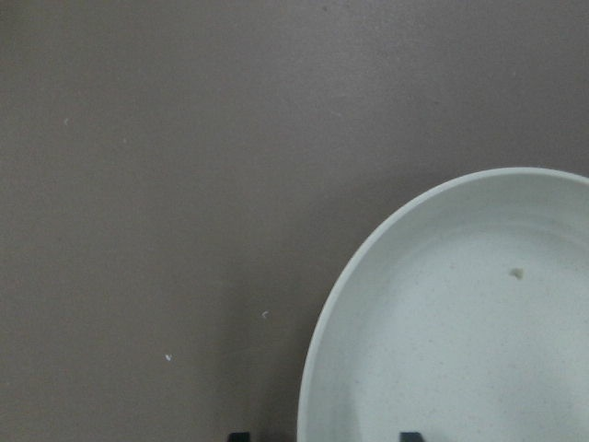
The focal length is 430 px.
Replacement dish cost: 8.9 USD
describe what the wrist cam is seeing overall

A whitish plate or shallow bowl sits on a plain dark grey-brown surface, cut off by the frame. There's a small brownish speck inside it and a few light specks on the surface around it. Two small dark tips, probably the gripper's, just show at the bottom edge.

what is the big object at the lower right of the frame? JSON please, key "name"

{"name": "white plate or shallow bowl"}

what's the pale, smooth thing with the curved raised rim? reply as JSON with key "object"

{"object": "plate or shallow bowl"}

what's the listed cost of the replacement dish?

8.9 USD

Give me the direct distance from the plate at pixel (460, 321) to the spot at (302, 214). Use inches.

roughly 3.1 inches

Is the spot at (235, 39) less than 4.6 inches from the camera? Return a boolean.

false

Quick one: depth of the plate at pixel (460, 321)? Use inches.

roughly 6.9 inches

